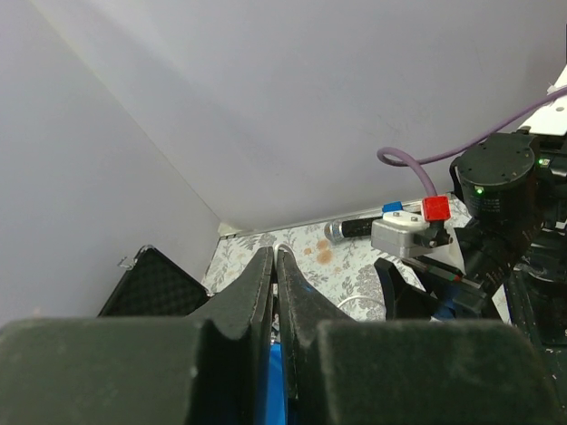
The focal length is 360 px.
Prompt: depth of the spot at column 183, row 72 relative to the spot at column 272, row 27, how much more
A) 3 in
B) 4 in
C) 7 in
Response: B

Prompt: depth of the spot at column 131, row 139 relative to the spot at column 306, row 33, how much more
A) 10 in
B) 40 in
C) 20 in
Response: A

Prompt: depth of the spot at column 176, row 118 relative to the spot at column 133, row 34, how much more
A) 1 in
B) 3 in
C) 12 in
D) 5 in
Response: D

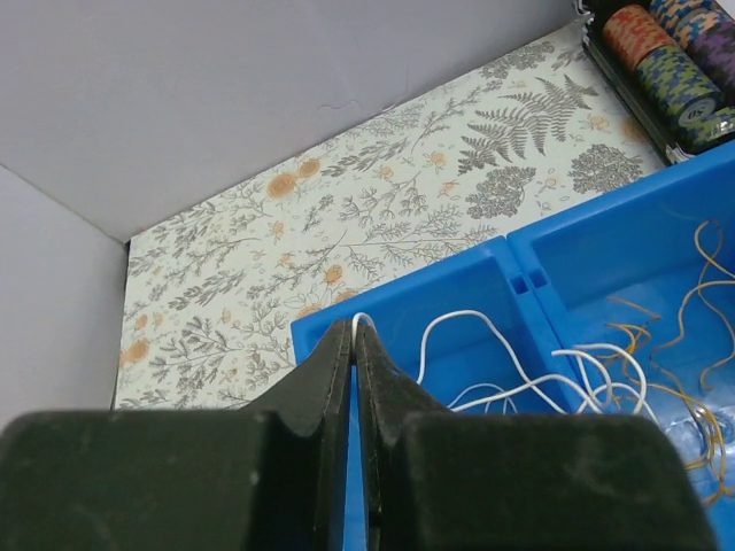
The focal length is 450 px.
Prompt: depth of the spot at column 218, row 207 relative to the spot at column 439, row 170, how much more
A) 6 in
B) 4 in
C) 3 in
Response: B

Prompt: depth of the spot at column 23, row 26 relative to the spot at column 665, row 370, how much more
A) 6 in
B) 19 in
C) 11 in
D) 4 in
Response: D

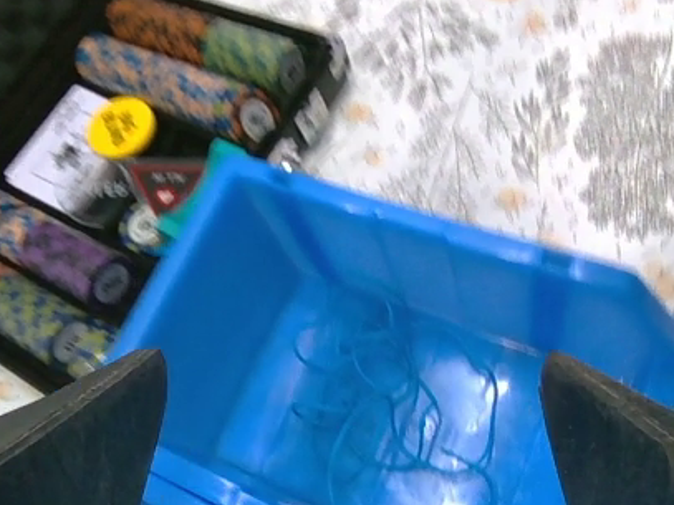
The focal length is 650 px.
Prompt: depth of the spot at column 136, row 283 relative to the spot at column 169, row 451, how much more
A) 3 in
B) 13 in
C) 26 in
D) 6 in
Response: D

Prompt: depth of the spot at column 19, row 2 relative to the spot at column 260, row 196, how much more
A) 9 in
B) 6 in
Response: B

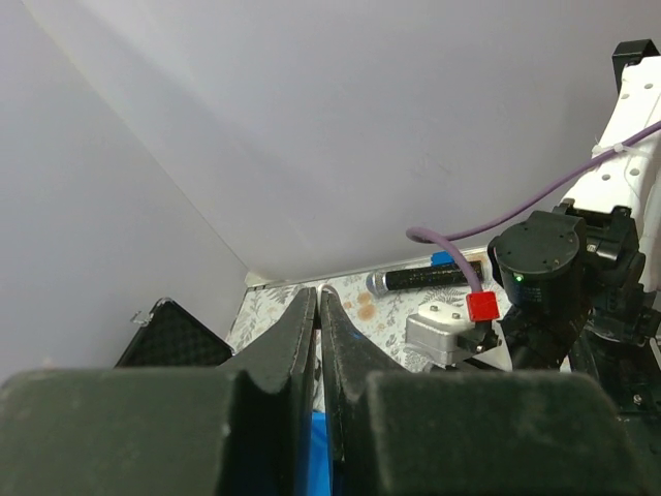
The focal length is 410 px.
Prompt: depth of the spot at column 312, row 240 relative to the spot at column 619, row 339, how much more
A) 26 in
B) 18 in
C) 12 in
Response: B

Prompt: depth of the spot at column 35, row 146 relative to the spot at column 373, row 21, how much more
A) 2 in
B) 4 in
Response: B

